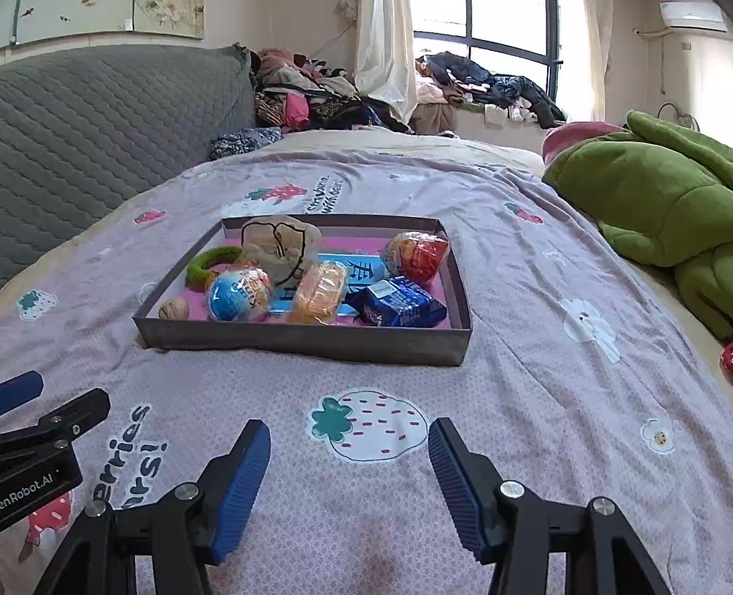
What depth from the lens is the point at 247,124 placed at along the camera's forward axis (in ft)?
4.746

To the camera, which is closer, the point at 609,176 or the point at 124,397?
the point at 124,397

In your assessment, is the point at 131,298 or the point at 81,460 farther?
the point at 131,298

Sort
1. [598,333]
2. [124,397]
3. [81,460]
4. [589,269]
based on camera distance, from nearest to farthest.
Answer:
[81,460], [124,397], [598,333], [589,269]

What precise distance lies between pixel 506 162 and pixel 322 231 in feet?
3.029

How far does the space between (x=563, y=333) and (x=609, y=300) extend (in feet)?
0.419

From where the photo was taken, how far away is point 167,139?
2.979 ft

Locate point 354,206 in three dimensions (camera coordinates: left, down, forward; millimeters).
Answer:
(19, -151, 535)

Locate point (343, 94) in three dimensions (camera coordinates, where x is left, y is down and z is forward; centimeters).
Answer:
(12.4, -127.0, 177.3)

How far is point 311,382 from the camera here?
0.755 ft

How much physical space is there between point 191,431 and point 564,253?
49.8 cm

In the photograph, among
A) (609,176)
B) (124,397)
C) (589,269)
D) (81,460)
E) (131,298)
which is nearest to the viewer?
(81,460)

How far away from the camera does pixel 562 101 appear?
2.360 m

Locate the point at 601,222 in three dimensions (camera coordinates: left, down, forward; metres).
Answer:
(-0.484, -0.171, 0.547)

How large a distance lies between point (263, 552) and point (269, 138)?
1.514m

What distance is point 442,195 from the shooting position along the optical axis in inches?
22.99

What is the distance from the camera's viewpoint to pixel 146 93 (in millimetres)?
773

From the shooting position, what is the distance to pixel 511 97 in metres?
2.226

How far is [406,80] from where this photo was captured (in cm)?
205.6

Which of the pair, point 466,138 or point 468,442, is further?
point 466,138

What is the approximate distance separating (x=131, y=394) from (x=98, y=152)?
2.762 ft

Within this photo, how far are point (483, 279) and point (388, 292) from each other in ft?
0.444

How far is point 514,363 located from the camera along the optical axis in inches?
9.83
